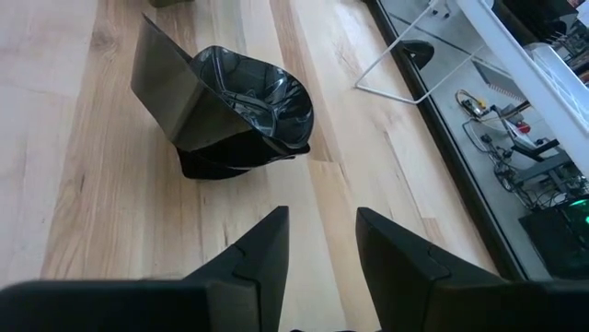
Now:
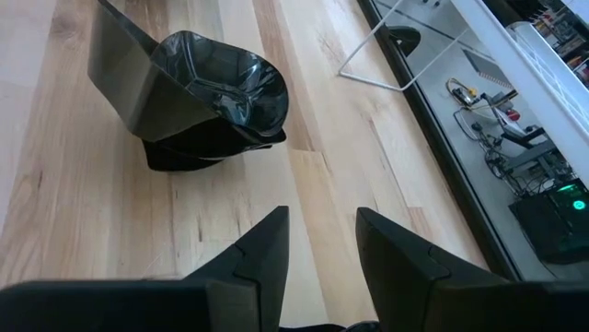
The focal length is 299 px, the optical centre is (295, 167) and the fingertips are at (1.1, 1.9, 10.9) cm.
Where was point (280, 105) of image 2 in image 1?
[307, 119]
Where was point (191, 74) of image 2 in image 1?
[220, 87]
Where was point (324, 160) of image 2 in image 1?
[341, 171]
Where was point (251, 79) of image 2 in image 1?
[277, 92]
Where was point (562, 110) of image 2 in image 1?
[579, 127]
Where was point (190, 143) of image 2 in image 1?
[223, 153]
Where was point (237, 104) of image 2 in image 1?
[264, 116]
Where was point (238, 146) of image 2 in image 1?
[265, 156]
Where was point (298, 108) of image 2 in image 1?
[317, 119]
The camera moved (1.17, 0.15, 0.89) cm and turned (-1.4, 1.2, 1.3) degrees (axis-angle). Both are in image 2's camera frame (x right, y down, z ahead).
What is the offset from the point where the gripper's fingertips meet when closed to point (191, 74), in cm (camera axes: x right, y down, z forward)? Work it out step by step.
Match in image 1: (220, 87)
Lens distortion: small
With the camera's turn undone = (220, 87) rotated by (1.4, -1.2, -1.3) degrees = (211, 80)
Shift in x = 211 - 191 = 20 px
Pixels from centre = 211 - 295 = -84 px
Depth = (focal length * move right - pixels from centre * move ahead) / shift = (299 * 1.17 - (-84) * 0.89) / 20 = (349.83 - (-74.76)) / 20 = 424.59 / 20 = 21.2 cm
Right of the camera = (x - centre x) * depth / focal length = (191 - 295) * 21.2 / 299 = -7.4 cm
Down from the camera = (y - centre y) * depth / focal length = (74 - 167) * 21.2 / 299 = -6.6 cm
Offset = (right, down, depth) - fingertips = (-7.4, -6.6, 21.2) - (1.1, 1.9, 10.9) = (-8.5, -8.5, 10.3) cm
Would the fingertips close on that exact spot? no
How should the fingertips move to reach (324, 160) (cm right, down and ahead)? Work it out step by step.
Match in image 1: (341, 171)
Lens distortion: small
With the camera's turn undone = (341, 171) rotated by (1.4, -1.2, -1.3) degrees = (335, 163)
Shift in x = 335 - 324 = 11 px
Pixels from centre = 335 - 295 = 40 px
Depth = (focal length * move right - pixels from centre * move ahead) / shift = (299 * 1.17 - 40 * 0.89) / 11 = (349.83 - 35.6) / 11 = 314.23 / 11 = 28.6 cm
Right of the camera = (x - centre x) * depth / focal length = (324 - 295) * 28.6 / 299 = 2.8 cm
Down from the camera = (y - centre y) * depth / focal length = (160 - 167) * 28.6 / 299 = -0.7 cm
Offset = (right, down, depth) - fingertips = (2.8, -0.7, 28.6) - (1.1, 1.9, 10.9) = (1.7, -2.6, 17.7) cm
Would the fingertips close on that exact spot? no
